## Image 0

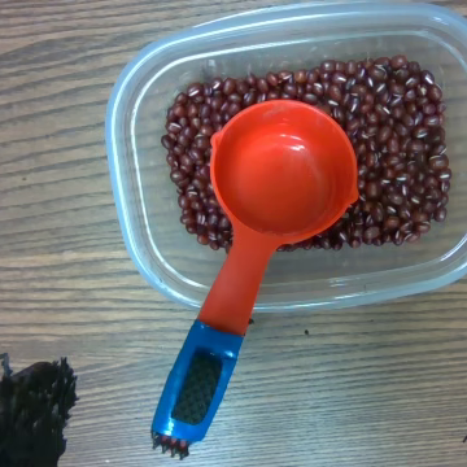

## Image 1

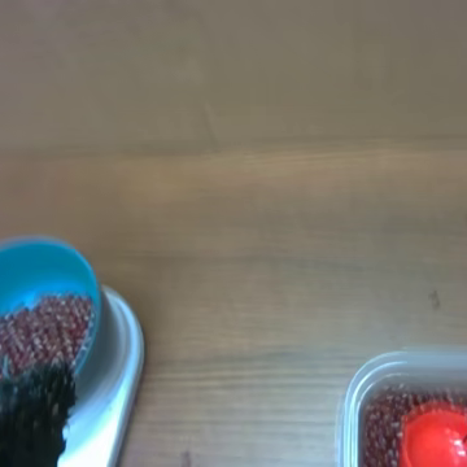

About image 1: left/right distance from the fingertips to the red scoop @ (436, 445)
right 10.2 cm
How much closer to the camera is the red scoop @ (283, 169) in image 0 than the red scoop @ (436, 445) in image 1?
8.3 cm
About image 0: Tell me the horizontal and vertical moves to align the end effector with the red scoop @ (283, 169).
right 0.1 cm, up 1.8 cm
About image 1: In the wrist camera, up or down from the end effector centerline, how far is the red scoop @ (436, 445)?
down 16.9 cm
